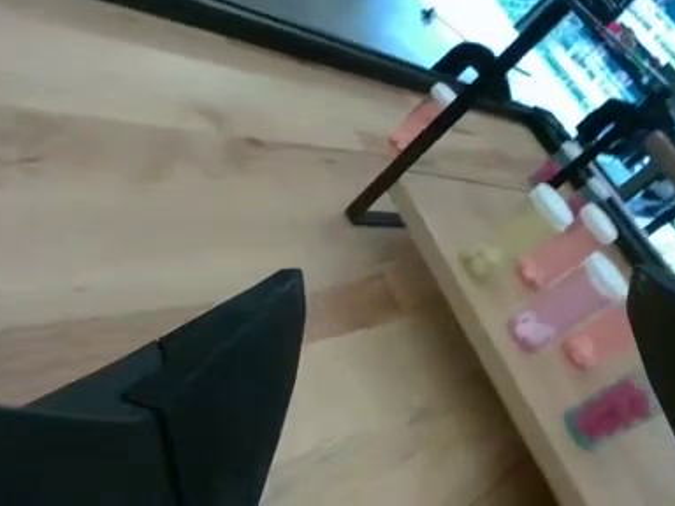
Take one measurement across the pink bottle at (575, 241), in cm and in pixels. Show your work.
True span: about 6.5 cm
Edges: (524, 283), (606, 217)
Span in pixels = sqrt((606 - 524)^2 + (283 - 217)^2) = 105 px
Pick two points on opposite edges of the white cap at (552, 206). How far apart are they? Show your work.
True span: about 2.6 cm
Edges: (534, 187), (569, 224)
Span in pixels = sqrt((569 - 534)^2 + (224 - 187)^2) = 51 px
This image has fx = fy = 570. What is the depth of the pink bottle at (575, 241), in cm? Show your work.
Distance = focal length * true span / span in pixels = 570 * 6.5 / 105 = 35.3 cm
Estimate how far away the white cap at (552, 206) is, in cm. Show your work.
Distance = focal length * true span / span in pixels = 570 * 2.6 / 51 = 29.1 cm
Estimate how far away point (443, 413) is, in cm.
29.7
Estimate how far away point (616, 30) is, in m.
3.78
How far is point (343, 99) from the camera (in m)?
0.45
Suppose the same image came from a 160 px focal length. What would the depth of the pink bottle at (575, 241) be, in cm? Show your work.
Distance = focal length * true span / span in pixels = 160 * 6.5 / 105 = 9.9 cm
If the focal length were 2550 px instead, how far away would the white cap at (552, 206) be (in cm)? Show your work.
Distance = focal length * true span / span in pixels = 2550 * 2.6 / 51 = 130.0 cm
